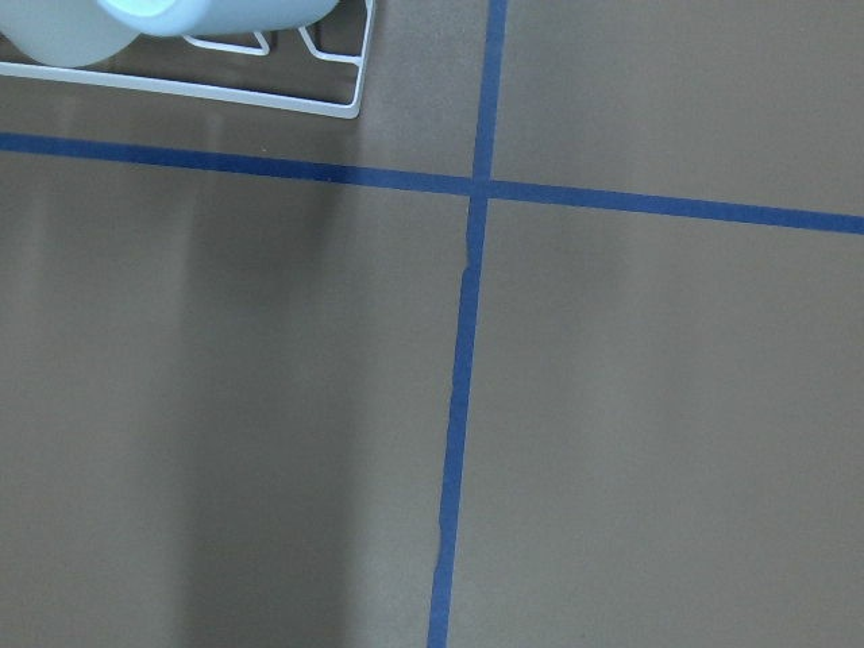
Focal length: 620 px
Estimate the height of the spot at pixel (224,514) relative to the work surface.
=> Its height is 0.0 cm.
